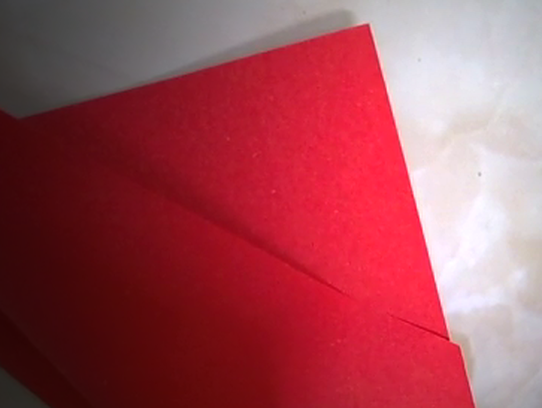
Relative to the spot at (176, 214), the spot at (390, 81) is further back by 2 cm.
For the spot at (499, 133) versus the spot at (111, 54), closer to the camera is the spot at (111, 54).
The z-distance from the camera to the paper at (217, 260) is 8 cm.
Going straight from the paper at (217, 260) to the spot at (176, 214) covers 1 cm.
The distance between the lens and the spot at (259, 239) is 9 cm.
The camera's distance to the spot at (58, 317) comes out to 7 cm.
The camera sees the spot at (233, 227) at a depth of 9 cm.
